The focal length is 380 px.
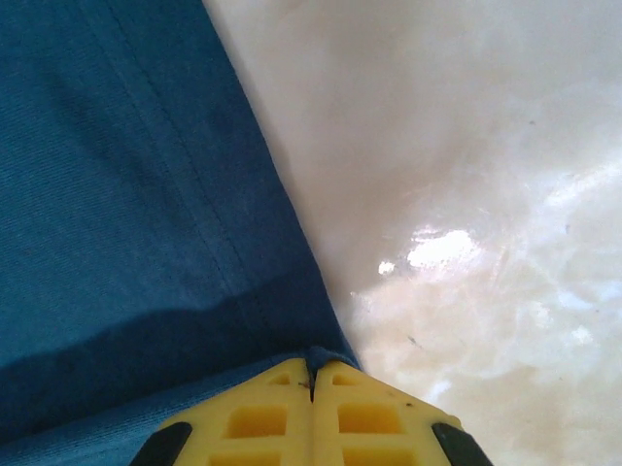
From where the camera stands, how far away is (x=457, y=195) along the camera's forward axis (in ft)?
0.320

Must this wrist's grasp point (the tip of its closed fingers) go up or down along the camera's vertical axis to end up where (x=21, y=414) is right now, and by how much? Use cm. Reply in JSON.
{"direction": "down", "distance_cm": 2.2}

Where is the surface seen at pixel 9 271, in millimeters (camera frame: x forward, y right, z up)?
(104, -83, -9)

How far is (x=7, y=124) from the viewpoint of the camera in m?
0.090

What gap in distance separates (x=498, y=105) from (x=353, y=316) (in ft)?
0.221

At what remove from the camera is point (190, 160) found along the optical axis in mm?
93

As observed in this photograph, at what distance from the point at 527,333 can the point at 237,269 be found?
88 mm

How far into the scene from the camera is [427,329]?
0.375 ft

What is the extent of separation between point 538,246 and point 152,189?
10.3 centimetres

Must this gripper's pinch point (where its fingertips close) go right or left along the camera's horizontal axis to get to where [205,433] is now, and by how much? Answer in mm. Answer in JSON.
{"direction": "left", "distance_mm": 18}

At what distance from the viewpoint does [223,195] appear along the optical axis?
0.096 metres

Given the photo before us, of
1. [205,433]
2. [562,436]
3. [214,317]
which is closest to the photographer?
[205,433]

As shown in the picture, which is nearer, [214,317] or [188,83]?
[188,83]

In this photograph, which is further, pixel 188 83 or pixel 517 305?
pixel 517 305

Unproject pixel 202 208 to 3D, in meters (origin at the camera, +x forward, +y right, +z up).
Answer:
(0.097, -0.028, 0.007)

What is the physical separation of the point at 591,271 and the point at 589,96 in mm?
48

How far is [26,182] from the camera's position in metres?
0.095

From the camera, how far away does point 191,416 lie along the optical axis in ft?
0.216

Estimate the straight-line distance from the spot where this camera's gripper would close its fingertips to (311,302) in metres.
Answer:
0.022

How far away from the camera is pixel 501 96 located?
0.287 feet

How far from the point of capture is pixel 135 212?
97 millimetres

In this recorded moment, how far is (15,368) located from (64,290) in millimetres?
34

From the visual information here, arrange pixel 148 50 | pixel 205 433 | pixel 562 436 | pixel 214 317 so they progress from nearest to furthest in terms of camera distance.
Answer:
pixel 205 433 → pixel 148 50 → pixel 214 317 → pixel 562 436

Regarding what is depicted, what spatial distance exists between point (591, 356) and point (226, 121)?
0.127 m

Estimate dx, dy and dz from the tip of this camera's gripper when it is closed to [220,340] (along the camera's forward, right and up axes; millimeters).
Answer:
(17, -27, 6)

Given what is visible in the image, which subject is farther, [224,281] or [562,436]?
[562,436]

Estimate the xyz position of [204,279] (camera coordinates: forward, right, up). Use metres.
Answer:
(0.104, -0.029, -0.011)
